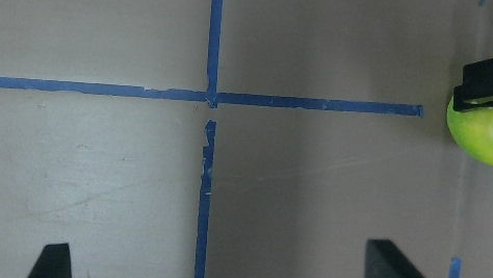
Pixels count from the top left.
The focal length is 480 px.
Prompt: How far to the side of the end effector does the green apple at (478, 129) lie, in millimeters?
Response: 228 mm right.

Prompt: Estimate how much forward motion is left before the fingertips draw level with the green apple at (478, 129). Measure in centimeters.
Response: Around 22.9 cm.

